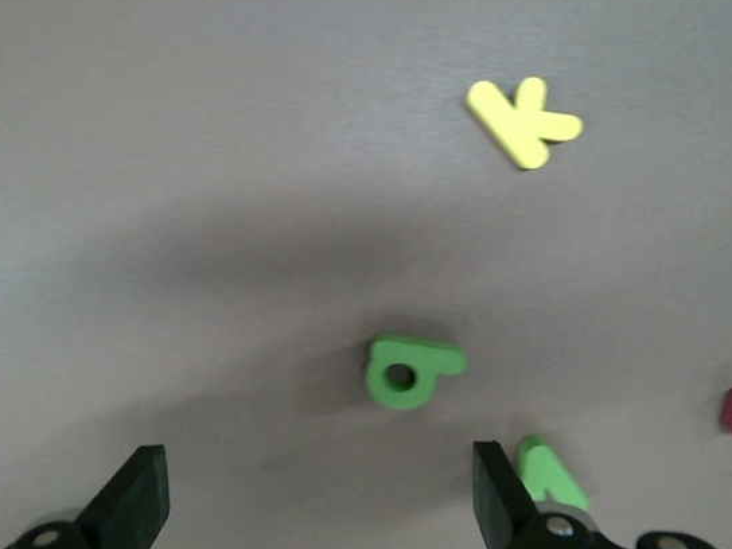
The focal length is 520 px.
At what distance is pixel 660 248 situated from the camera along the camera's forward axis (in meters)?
0.177

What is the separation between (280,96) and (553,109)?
0.090m

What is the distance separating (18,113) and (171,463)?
136mm

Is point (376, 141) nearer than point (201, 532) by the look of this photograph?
Yes

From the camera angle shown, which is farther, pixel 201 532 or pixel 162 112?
pixel 201 532

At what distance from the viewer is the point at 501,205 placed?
0.176 m

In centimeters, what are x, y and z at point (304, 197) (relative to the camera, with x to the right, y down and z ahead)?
(-2.1, -2.6, 17.6)

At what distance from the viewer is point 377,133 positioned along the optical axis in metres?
0.172

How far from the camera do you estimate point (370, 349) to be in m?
0.185

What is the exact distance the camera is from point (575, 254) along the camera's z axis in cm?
17.8

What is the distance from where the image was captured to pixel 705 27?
16.5 cm

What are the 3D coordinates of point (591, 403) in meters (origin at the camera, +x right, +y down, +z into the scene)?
(0.080, 0.046, 0.188)

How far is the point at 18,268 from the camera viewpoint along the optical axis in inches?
7.18

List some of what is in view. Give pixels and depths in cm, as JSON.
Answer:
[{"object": "looped green letter", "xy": [409, 372], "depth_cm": 18.6}]

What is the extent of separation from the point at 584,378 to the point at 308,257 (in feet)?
0.349

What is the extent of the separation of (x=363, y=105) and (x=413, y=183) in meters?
0.031

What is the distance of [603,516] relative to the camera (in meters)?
0.196

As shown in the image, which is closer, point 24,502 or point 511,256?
point 511,256
